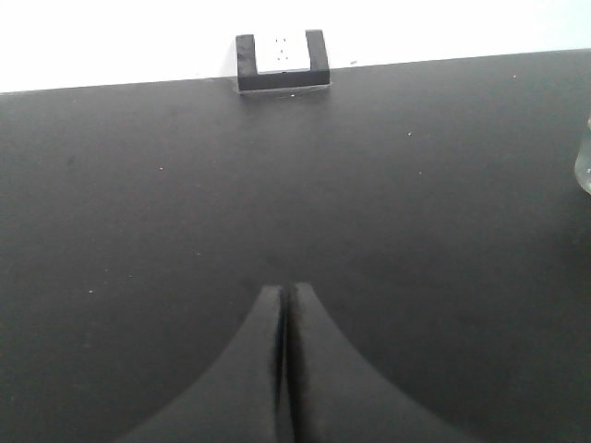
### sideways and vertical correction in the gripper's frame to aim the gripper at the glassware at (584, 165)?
26.7 cm to the right; 4.8 cm down

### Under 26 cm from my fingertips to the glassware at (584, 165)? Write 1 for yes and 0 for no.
0

